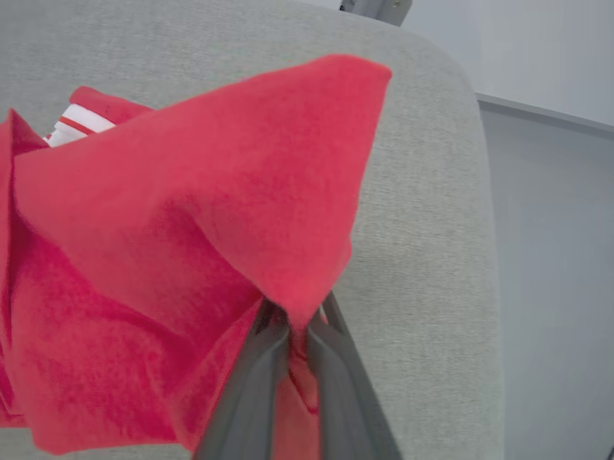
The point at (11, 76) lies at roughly 21.2 cm from the camera.
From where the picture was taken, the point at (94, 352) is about 14.3 cm away.
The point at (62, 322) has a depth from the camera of 14.4 cm.
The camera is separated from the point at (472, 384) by 20.8 cm.
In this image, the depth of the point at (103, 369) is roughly 14.1 cm.
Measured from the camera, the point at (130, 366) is 14.0 cm away.
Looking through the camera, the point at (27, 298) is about 14.3 cm away.
